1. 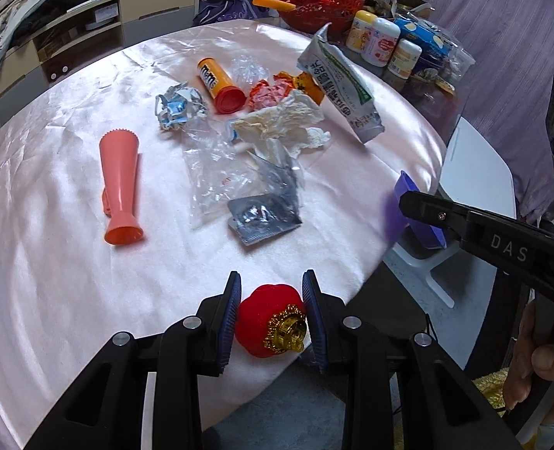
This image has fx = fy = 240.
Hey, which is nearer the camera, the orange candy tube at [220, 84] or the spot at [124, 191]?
The spot at [124, 191].
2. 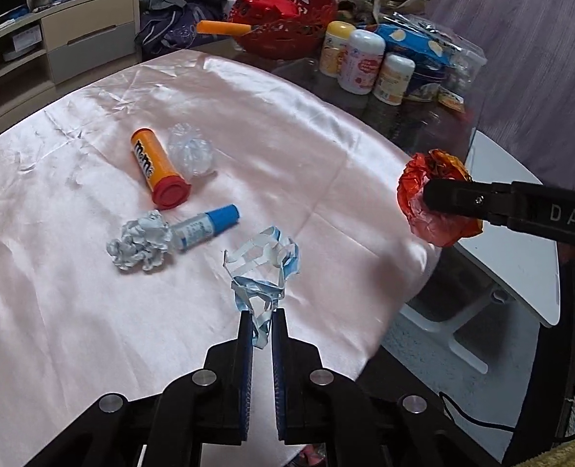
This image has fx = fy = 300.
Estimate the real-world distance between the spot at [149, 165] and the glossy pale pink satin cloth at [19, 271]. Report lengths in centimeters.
15.0 cm.
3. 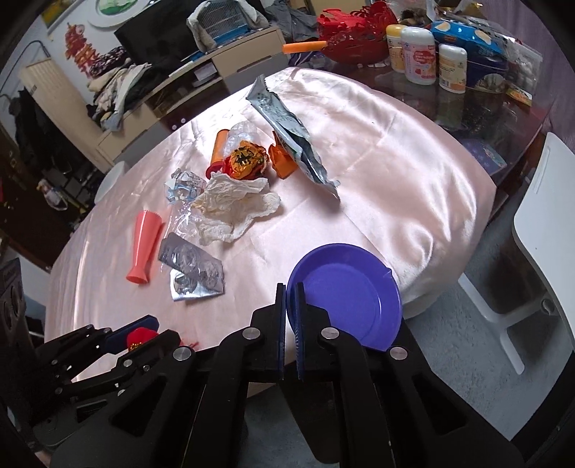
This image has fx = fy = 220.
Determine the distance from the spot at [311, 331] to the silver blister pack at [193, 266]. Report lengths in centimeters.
11.6 cm.
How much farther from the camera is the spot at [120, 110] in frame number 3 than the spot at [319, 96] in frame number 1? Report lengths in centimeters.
71.9 cm.
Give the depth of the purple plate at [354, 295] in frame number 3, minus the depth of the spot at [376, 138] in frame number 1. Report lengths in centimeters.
-11.4 cm.
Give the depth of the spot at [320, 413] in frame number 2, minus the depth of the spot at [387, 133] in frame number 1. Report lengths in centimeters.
-17.8 cm.
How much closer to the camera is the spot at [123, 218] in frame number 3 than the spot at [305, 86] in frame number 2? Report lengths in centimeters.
11.9 cm.
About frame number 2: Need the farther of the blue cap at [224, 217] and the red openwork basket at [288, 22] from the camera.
The red openwork basket.
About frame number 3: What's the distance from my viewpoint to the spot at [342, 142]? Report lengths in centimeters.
22.3 cm.
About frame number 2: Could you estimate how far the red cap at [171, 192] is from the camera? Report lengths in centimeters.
23.2 cm.
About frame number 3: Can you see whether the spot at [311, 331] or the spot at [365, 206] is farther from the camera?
The spot at [365, 206].
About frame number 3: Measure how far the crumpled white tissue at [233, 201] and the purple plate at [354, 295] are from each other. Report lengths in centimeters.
12.5 cm.
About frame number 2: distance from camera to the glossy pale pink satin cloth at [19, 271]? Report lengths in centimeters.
17.4 cm.
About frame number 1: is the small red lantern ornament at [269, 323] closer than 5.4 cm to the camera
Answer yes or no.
No.
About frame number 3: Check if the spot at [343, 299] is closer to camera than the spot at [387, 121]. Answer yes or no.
Yes.
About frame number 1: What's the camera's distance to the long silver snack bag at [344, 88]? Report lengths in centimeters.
18.8 cm.
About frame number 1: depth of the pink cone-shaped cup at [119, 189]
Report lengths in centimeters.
13.8 cm.
